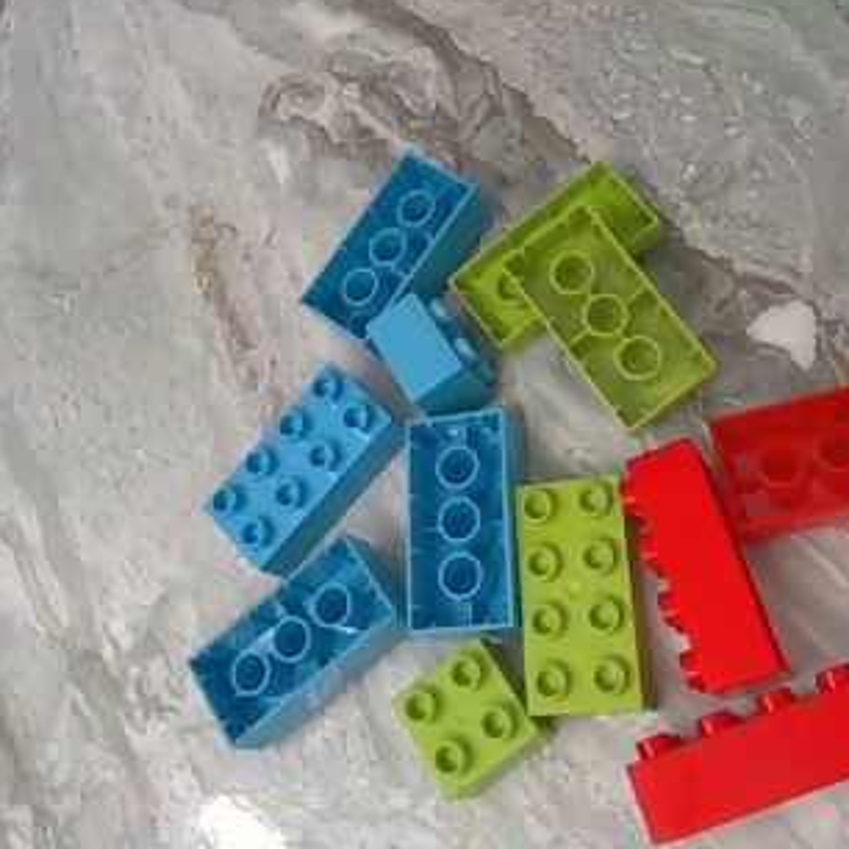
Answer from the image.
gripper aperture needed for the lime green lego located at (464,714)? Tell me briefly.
Best guess: 3.1 centimetres.

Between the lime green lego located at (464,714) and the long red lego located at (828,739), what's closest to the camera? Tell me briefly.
The long red lego, it seems.

